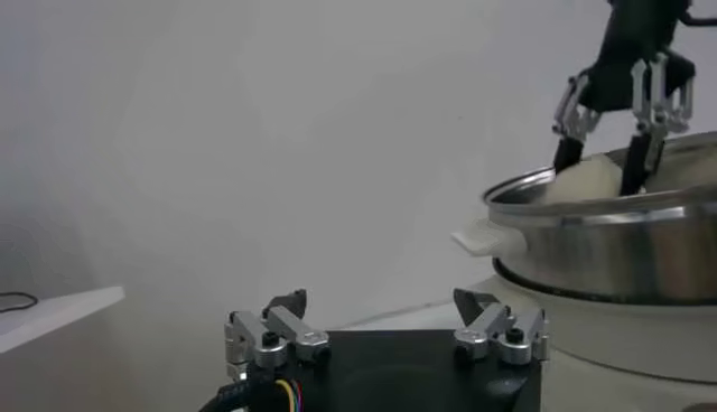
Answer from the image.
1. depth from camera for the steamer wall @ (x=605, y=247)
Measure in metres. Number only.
0.244
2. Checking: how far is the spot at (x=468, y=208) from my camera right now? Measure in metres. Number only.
0.672
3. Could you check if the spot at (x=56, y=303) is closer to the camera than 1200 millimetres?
yep
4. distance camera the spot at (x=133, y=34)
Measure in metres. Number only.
0.646
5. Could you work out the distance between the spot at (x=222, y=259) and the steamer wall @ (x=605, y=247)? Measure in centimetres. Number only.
63.3
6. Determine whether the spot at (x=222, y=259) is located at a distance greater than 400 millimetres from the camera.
yep
